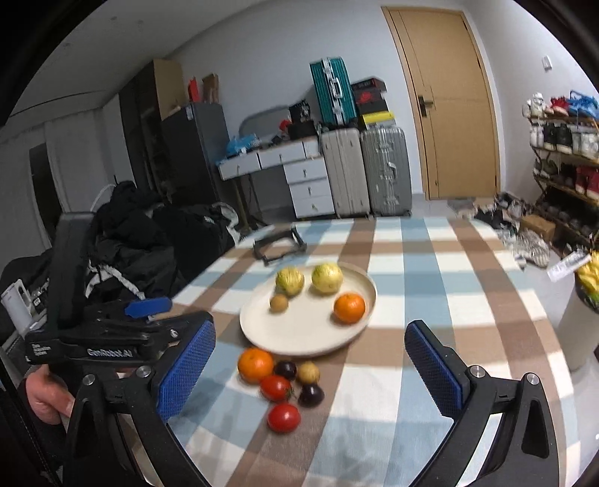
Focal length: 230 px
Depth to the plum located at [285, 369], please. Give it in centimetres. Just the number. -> 22.5
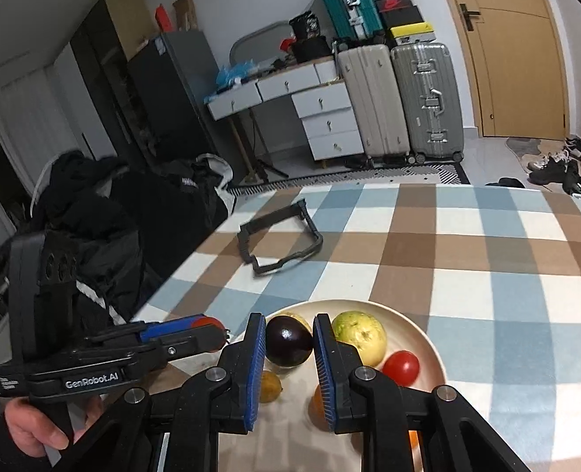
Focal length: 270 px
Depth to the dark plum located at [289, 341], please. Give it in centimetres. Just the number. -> 11.7
